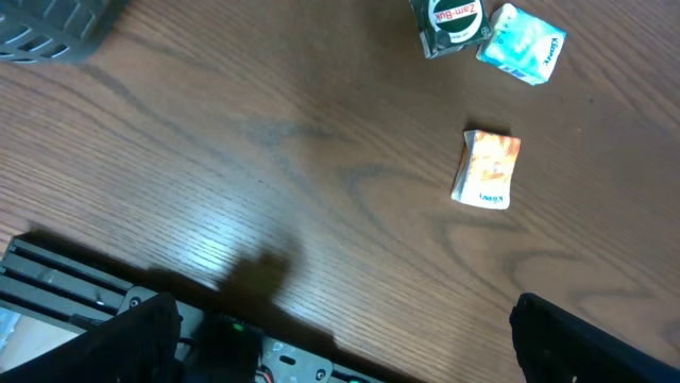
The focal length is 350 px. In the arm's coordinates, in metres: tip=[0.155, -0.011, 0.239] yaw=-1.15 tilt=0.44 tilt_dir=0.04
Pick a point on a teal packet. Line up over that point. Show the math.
Teal packet: at (523, 48)
Going straight down, the gripper lands at: (297, 212)
Error right in the picture ~ 0.219 m
Error up in the picture ~ 0.165 m
Picture right, in the arm's axes = (cos(yaw), sin(yaw)) = (cos(-1.15), sin(-1.15)) = (0.408, -0.913)
Picture up, in the arm's axes = (-sin(yaw), cos(yaw)) = (0.913, 0.408)
Move = error right * picture right + error up * picture up = 0.219 * (0.408, -0.913) + 0.165 * (0.913, 0.408) = (0.240, -0.133) m
Goal = tip + move = (0.155, -0.011) + (0.240, -0.133) = (0.395, -0.144) m
Length of the move = sqrt(0.240**2 + (-0.133)**2) = 0.274 m
Lined up before moving (within 0.02 m)? 0.274 >= 0.02, so no
